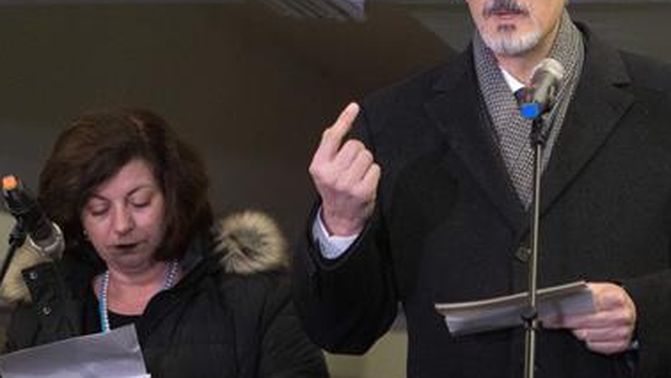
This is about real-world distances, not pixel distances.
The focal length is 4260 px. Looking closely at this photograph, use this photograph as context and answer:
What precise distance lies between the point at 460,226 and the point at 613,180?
0.78 ft

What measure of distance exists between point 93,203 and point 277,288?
0.36 meters

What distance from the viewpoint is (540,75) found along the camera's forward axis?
19.2 ft

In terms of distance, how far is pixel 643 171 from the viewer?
250 inches

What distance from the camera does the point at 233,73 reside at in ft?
54.8

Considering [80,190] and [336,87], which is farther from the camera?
[336,87]

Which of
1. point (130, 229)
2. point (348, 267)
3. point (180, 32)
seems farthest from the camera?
point (180, 32)

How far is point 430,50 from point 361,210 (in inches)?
444

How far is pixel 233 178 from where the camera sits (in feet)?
60.2

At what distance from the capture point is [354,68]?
1800 cm

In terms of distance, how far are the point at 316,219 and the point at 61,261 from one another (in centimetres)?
166

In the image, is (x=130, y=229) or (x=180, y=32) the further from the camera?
(x=180, y=32)

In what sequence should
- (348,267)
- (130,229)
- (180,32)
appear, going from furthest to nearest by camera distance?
(180,32)
(130,229)
(348,267)

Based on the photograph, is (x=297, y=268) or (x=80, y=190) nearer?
(x=297, y=268)

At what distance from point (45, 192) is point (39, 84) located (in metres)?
8.33

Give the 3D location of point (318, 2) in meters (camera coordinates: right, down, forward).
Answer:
(-0.04, -0.49, 11.17)

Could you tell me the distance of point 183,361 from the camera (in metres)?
7.42

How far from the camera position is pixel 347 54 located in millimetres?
17498

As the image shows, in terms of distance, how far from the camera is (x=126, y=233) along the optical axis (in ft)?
24.2

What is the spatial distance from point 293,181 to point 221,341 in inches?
469

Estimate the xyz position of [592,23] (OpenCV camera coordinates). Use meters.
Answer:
(0.69, -0.44, 11.41)

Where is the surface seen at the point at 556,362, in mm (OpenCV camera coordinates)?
(321, 253, 6193)

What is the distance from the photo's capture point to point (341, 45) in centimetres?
1714
